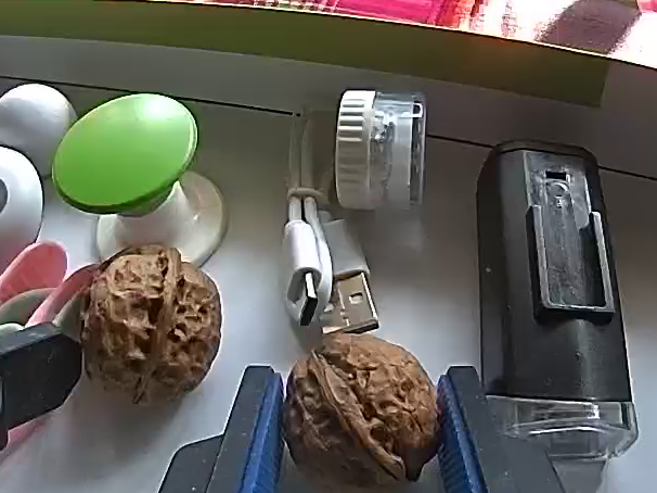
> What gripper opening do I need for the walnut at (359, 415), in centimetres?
2.7 cm
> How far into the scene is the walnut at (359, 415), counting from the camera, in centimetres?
10.5 cm
